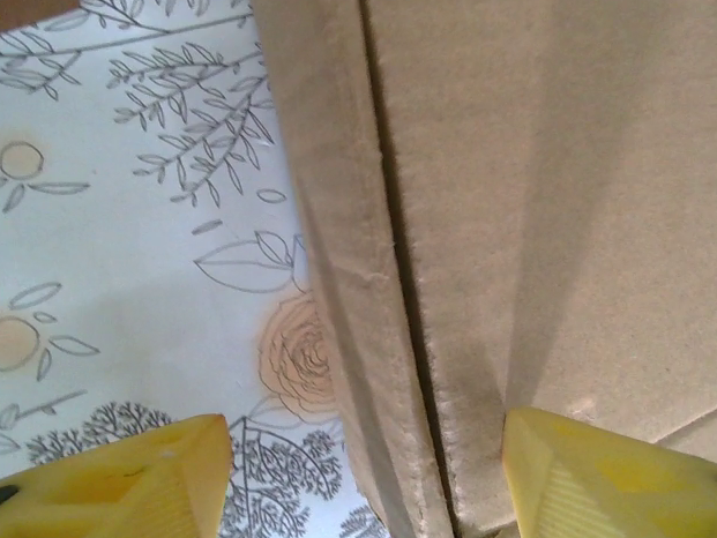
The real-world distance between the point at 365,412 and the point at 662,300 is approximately 8cm.
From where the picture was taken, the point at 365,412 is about 11cm away.
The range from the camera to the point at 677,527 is 6cm.
